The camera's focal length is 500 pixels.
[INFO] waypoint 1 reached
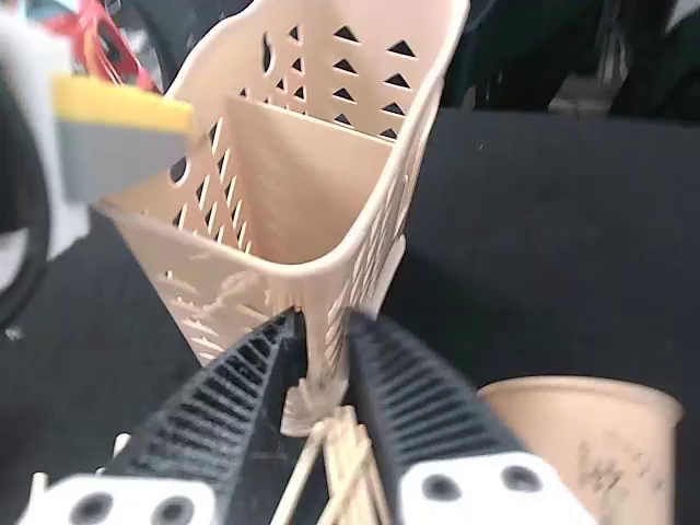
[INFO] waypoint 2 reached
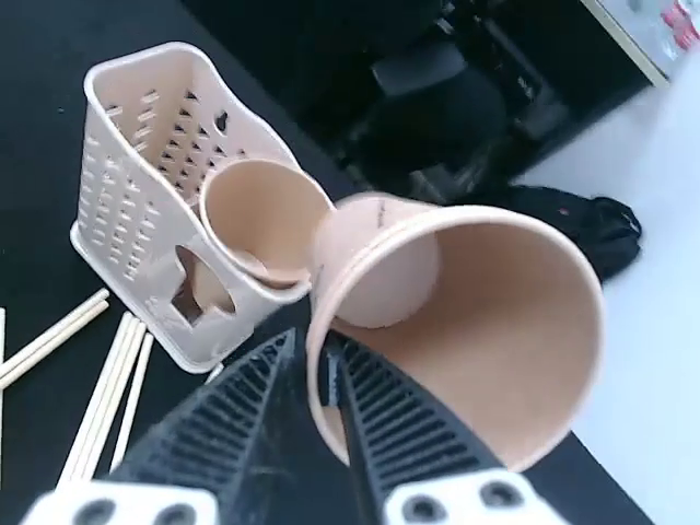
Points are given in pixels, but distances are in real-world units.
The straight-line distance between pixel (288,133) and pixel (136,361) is 254 millimeters.
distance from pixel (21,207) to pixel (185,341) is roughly 144 millimeters
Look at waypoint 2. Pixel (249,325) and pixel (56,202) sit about 173 millimeters from each other.
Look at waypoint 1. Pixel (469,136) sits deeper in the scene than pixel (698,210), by 75 millimeters.
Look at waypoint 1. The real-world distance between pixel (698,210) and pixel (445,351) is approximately 161 millimeters.
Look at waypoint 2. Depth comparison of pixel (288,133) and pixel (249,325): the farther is pixel (288,133).
